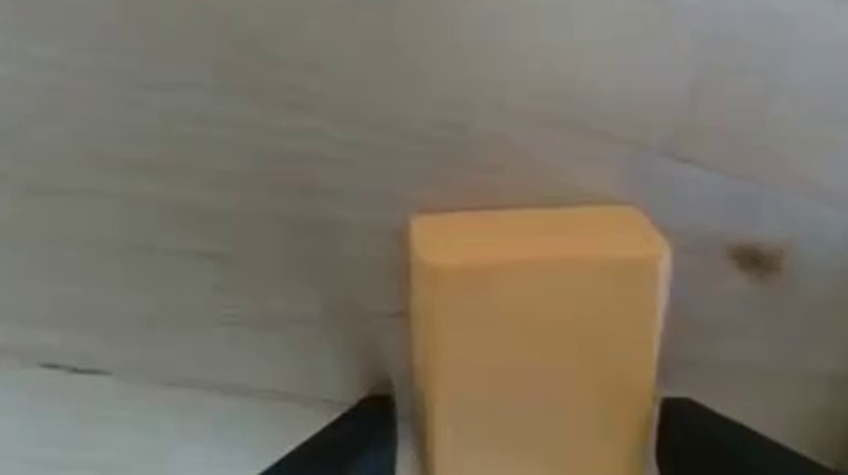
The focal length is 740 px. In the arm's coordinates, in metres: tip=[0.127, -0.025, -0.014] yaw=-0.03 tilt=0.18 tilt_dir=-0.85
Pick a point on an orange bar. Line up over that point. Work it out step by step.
Orange bar: at (533, 409)
Going straight down, the gripper lands at: (536, 429)
Gap right in the picture ≈ -0.003 m
Gap up in the picture ≈ 0.012 m
Picture right, in the arm's axes = (cos(yaw), sin(yaw)) = (cos(-0.03), sin(-0.03)) = (1.000, -0.030)
Picture up, in the arm's axes = (-sin(yaw), cos(yaw)) = (0.030, 1.000)
Move = gap right × picture right + gap up × picture up = -0.003 × (1.000, -0.030) + 0.012 × (0.030, 1.000) = (-0.003, 0.012) m
Target = tip + move = (0.127, -0.025) + (-0.003, 0.012) = (0.124, -0.013) m
Distance to move = √((-0.003)² + 0.012²) = 0.012 m
Lined up to begin with (within 0.02 m)? 0.012 < 0.02, so yes
